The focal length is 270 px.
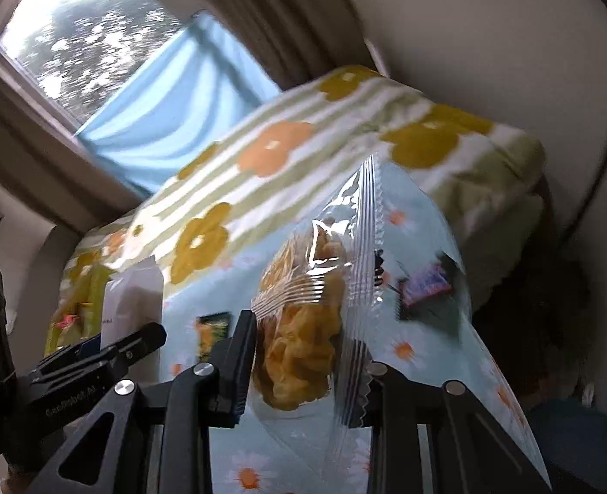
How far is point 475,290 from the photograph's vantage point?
49.5cm

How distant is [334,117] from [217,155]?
0.519 metres

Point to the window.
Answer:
(84,30)

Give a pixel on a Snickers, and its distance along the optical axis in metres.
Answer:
(425,287), 0.192 metres

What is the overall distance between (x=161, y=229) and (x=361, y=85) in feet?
3.139

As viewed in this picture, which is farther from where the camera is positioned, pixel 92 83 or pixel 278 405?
pixel 92 83

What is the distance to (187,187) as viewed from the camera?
103.9 cm

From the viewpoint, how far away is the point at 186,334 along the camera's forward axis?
0.340 m

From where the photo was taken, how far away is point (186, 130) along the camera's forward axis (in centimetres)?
133.1

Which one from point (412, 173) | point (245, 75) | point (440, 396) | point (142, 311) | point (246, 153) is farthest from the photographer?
point (245, 75)

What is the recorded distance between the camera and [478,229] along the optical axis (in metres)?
0.405

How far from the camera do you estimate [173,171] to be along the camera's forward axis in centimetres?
147.0

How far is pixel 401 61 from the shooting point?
85.5cm

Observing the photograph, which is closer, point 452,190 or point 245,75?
point 452,190

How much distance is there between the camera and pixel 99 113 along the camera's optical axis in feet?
3.446

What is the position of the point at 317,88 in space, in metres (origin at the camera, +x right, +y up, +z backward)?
(0.067, 0.649, -0.952)

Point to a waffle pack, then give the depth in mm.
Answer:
(303,325), 86 mm

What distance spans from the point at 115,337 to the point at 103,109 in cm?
162.5

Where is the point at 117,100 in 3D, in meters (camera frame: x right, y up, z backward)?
(-1.029, 0.839, -1.055)

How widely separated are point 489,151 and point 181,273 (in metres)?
0.853
